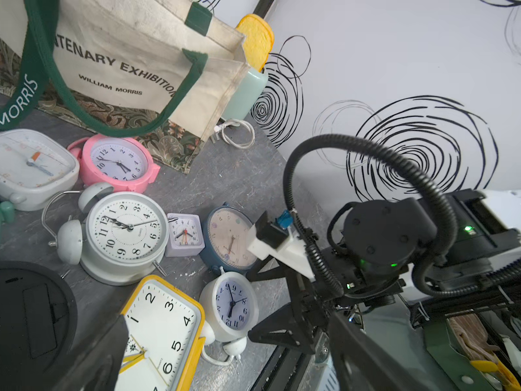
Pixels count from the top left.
Starting from the yellow square clock @ column 163, row 315, which way in the image do you go to reach the blue-rimmed alarm clock @ column 227, row 225: up or down? Format: JSON
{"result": "up"}

Would you say the yellow square clock @ column 163, row 315 sits to the left of the gripper? Format: JSON
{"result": true}

Versus the yellow square clock @ column 163, row 315, is the blue-rimmed alarm clock @ column 227, row 225 closer or farther in camera depth? Format: JSON
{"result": "farther"}

